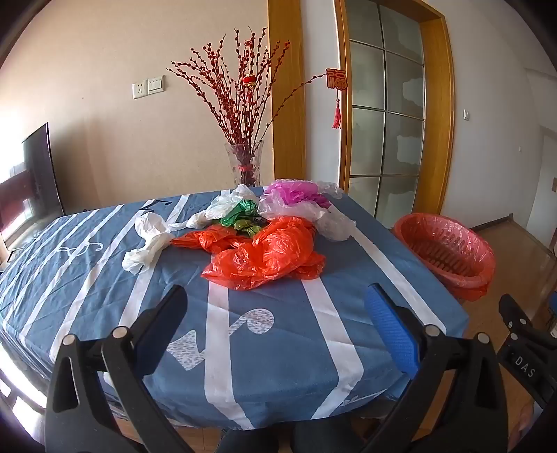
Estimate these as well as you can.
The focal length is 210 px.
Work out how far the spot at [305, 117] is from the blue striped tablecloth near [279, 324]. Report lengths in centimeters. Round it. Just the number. 96
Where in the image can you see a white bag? [150, 244]
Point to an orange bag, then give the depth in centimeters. [268, 254], 28 centimeters
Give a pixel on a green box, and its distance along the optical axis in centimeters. Can't see any green box
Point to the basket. [449, 251]
